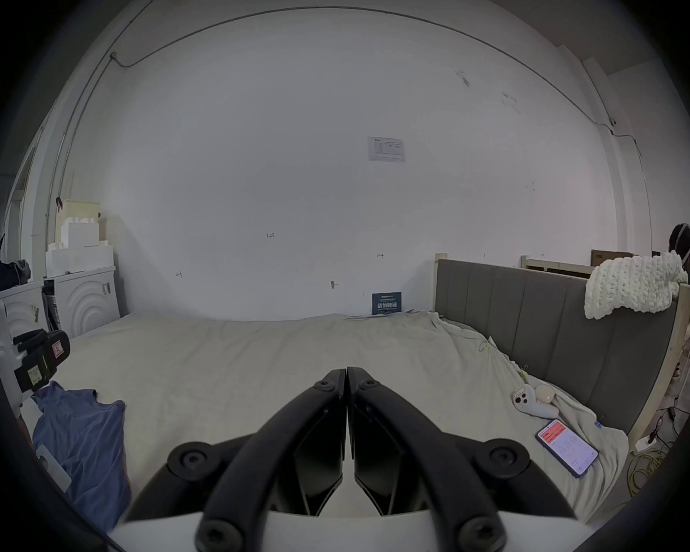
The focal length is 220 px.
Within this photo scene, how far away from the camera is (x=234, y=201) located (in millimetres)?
1101

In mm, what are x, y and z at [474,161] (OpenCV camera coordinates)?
(900, -801, 1192)

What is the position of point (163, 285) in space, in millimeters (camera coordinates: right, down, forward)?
(-1208, 64, 1113)

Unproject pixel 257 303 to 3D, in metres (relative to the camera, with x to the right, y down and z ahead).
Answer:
(-0.509, 0.160, 1.183)

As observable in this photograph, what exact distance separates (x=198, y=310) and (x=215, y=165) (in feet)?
2.957

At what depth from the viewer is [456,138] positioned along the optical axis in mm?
1161

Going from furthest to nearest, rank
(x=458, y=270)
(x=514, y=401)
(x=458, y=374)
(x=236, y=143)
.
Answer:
1. (x=236, y=143)
2. (x=458, y=270)
3. (x=458, y=374)
4. (x=514, y=401)

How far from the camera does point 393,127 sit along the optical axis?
112.2cm

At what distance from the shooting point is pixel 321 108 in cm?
106.6

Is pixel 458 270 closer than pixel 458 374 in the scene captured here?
No

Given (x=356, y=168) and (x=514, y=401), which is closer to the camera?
(x=514, y=401)

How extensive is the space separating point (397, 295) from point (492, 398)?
2.870 feet

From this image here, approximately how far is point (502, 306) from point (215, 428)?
90.4 centimetres

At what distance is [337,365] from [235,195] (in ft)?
3.485

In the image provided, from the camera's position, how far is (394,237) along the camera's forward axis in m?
1.212

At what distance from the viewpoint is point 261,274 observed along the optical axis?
1.168m

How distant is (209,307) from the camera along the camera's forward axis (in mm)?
1159

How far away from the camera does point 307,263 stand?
118.5cm

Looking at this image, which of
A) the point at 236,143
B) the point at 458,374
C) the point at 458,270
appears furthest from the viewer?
the point at 236,143

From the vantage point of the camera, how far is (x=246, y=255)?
1.147 meters

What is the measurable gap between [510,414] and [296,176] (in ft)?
4.435

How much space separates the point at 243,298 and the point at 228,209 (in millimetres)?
530
